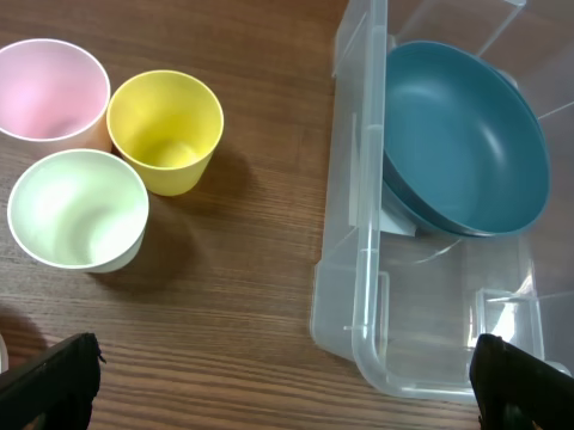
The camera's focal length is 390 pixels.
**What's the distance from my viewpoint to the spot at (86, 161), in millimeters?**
248 mm

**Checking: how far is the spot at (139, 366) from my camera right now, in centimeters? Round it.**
29 cm

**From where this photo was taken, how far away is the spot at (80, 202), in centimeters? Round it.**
29 cm

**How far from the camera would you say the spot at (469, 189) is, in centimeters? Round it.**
40 cm

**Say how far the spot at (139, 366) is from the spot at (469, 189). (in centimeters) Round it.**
35 cm

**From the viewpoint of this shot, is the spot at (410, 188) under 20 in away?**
yes

